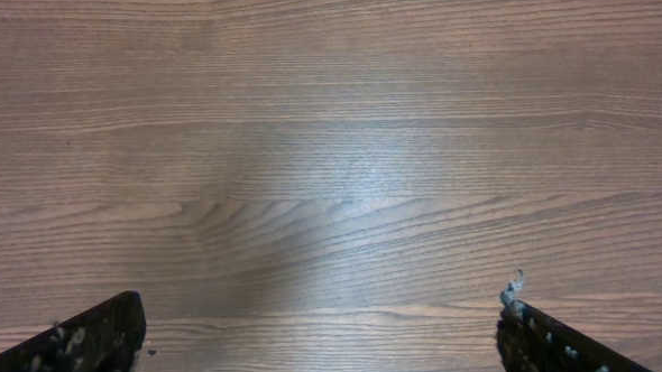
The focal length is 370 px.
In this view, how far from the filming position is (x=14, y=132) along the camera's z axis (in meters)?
0.383

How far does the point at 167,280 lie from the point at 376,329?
0.232 metres

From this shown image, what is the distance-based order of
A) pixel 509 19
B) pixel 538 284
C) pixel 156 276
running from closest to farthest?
1. pixel 156 276
2. pixel 538 284
3. pixel 509 19

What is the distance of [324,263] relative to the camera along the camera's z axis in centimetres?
40.4

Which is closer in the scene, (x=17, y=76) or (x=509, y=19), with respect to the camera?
(x=17, y=76)

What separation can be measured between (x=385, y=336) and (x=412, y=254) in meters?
0.095

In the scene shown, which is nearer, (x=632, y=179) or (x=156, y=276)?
(x=156, y=276)

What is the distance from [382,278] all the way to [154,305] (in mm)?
247

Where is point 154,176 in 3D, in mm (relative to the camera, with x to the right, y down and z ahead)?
(-193, -10, 393)

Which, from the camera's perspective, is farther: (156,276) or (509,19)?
(509,19)

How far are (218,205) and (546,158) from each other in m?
0.391

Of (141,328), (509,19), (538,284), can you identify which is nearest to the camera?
(141,328)

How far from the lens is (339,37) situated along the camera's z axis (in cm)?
42.9

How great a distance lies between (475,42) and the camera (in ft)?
1.462

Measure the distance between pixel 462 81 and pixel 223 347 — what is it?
0.408 metres

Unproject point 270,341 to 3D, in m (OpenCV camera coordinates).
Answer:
(-0.065, 0.167, 0.390)

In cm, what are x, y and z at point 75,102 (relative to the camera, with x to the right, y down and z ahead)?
(-27.9, -9.1, 39.2)

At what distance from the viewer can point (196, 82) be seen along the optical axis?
16.04 inches

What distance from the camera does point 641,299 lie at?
0.437 metres

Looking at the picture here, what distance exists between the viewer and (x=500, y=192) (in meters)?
0.432

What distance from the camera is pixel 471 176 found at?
0.430 meters

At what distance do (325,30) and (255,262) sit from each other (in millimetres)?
279

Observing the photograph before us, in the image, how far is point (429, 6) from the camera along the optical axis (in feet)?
1.456
